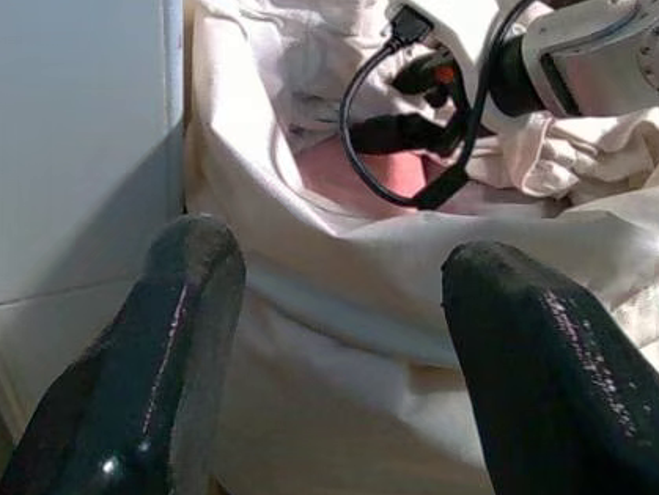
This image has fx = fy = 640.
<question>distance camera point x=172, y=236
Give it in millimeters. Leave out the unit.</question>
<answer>91</answer>
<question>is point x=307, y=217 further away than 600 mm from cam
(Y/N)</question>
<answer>N</answer>
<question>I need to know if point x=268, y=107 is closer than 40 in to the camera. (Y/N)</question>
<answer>Y</answer>
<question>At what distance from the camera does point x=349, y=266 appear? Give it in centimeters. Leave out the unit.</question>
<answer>30.0</answer>
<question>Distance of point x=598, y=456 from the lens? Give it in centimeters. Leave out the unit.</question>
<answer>6.3</answer>
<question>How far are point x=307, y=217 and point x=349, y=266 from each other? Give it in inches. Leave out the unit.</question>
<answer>1.2</answer>
